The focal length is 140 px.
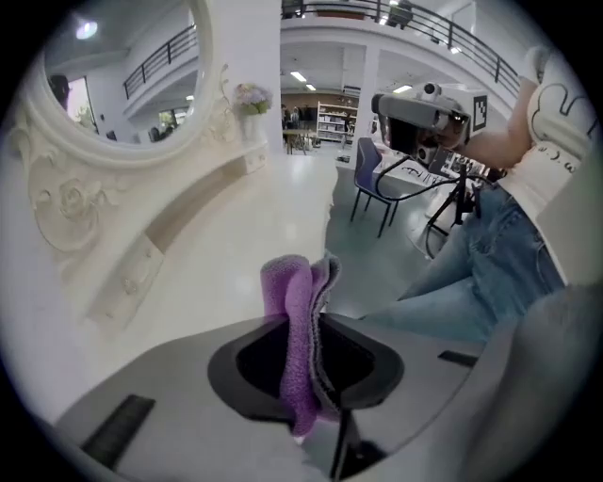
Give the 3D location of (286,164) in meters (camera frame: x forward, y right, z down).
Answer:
(0.558, -0.069, -0.328)

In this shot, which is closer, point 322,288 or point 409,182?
point 322,288

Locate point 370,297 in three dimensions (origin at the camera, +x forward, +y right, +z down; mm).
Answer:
(955, 501, 422)

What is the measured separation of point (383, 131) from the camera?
0.172 m

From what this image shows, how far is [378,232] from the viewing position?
4.679ft

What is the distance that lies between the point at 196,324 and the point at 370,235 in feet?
4.977

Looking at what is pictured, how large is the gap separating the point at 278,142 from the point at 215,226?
1058 mm

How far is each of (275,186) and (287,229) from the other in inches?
7.71

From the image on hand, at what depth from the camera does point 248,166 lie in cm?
45.9

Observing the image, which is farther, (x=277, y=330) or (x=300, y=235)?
(x=300, y=235)

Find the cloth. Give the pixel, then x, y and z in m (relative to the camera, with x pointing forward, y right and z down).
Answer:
(293,311), at (0.097, -0.007, 0.051)

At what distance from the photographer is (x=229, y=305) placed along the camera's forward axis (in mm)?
176

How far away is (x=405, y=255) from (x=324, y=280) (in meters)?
1.487

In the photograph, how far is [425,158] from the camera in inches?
6.44

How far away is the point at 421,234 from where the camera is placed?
1428mm

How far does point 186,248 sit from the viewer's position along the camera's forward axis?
9.55 inches

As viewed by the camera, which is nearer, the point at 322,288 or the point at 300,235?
the point at 322,288

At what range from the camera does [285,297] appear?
0.105 m
